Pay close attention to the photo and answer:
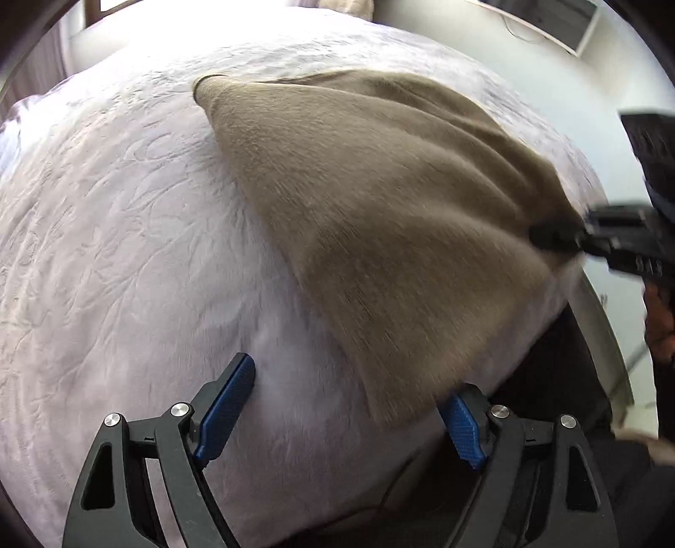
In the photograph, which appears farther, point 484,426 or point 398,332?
point 398,332

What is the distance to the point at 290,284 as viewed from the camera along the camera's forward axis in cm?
14.5

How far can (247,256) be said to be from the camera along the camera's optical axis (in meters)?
0.150

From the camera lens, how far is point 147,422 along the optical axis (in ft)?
0.201

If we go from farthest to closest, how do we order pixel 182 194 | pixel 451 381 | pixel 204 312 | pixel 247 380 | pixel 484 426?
pixel 182 194 → pixel 204 312 → pixel 247 380 → pixel 451 381 → pixel 484 426

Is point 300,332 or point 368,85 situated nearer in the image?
point 300,332

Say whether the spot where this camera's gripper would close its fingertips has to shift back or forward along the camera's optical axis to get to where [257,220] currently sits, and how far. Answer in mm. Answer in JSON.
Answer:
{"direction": "forward", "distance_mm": 30}

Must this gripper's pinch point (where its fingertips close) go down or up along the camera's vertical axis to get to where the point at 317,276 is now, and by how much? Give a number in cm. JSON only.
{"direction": "up", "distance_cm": 3.9}

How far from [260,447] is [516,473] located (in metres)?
0.118

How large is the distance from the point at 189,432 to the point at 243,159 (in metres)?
0.132

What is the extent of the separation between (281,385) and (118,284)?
0.131 m

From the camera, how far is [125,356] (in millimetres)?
113

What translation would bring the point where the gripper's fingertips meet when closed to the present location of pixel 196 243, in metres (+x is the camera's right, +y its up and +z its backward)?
(-0.091, 0.063, -0.019)

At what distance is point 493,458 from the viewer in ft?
0.164

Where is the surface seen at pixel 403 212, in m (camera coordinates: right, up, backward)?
(0.027, 0.031, -0.102)

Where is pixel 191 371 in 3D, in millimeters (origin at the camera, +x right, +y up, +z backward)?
(-78, -45, -118)

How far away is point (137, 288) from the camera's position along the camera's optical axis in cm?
13.1

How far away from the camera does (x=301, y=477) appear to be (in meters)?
0.114

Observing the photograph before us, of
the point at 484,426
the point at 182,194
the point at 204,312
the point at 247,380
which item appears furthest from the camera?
the point at 182,194

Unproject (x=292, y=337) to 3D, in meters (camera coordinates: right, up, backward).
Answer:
(-0.024, -0.026, -0.134)

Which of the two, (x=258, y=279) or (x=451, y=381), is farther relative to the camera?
(x=258, y=279)

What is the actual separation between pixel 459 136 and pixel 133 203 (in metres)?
0.248

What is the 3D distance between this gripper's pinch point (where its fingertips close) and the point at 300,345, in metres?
0.020

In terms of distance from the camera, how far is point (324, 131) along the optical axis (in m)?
0.116

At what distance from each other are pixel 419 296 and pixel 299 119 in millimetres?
111

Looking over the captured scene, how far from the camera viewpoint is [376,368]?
0.096 meters
